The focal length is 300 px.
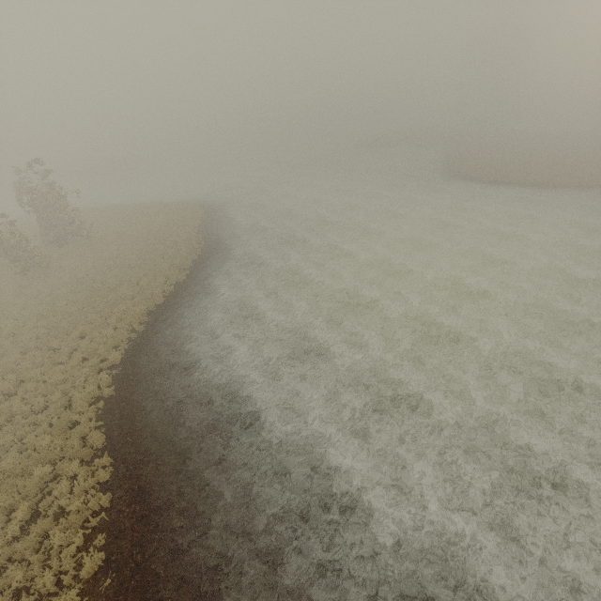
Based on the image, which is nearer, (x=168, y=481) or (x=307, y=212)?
(x=168, y=481)

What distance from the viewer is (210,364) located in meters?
15.8

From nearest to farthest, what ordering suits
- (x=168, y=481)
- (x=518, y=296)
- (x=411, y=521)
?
(x=411, y=521) → (x=168, y=481) → (x=518, y=296)

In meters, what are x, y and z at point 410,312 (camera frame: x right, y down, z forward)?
(6.80, 0.72, 18.52)

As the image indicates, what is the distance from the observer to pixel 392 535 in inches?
368

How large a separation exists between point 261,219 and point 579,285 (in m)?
27.3

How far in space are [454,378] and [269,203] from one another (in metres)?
30.4

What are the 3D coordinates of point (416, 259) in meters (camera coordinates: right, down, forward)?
(9.21, -3.24, 23.86)

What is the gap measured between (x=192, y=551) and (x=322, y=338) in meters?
10.6

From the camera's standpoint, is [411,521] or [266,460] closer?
[411,521]

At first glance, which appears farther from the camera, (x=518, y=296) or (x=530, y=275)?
(x=530, y=275)

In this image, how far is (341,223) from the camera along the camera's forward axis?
3064cm

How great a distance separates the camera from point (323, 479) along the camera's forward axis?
35.5 ft

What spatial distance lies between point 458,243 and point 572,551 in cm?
2142

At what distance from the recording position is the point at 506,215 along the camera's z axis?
29.3 m

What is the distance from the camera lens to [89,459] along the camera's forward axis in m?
11.9

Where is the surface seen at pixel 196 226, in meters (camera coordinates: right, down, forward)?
(-11.09, -7.88, 32.12)

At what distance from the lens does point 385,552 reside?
9031 millimetres

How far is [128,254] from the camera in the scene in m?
27.0

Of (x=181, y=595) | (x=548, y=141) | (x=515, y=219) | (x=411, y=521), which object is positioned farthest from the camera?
(x=548, y=141)

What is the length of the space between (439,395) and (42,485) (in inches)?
634
